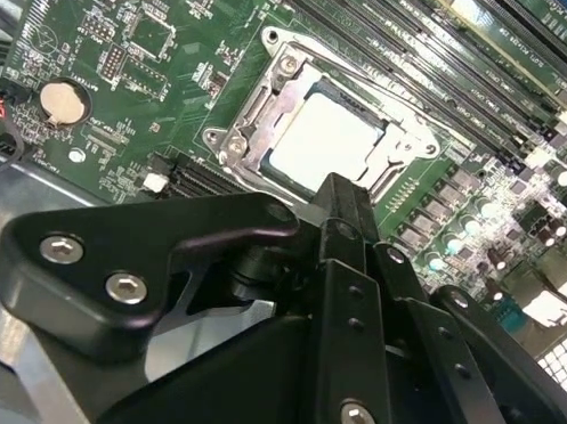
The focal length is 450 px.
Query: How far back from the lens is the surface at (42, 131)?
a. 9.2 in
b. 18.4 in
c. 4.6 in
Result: a
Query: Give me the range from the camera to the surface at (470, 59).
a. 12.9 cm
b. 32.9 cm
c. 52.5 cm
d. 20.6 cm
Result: d
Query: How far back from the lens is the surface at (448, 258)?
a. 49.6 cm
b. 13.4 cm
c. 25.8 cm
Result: c
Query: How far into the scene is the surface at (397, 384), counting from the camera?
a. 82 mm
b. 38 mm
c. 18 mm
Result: a
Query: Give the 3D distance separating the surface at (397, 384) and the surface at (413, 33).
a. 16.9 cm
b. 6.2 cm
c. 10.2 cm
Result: a
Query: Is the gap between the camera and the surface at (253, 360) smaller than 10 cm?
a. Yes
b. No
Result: a
